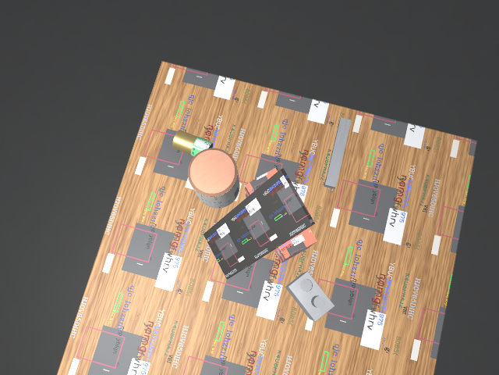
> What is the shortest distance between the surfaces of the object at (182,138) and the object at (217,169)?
1.0 cm.
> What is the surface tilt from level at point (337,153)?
1°.
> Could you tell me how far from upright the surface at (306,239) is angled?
90°.
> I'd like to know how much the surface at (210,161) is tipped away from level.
0°.
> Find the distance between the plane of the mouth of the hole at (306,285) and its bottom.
0.7 cm.
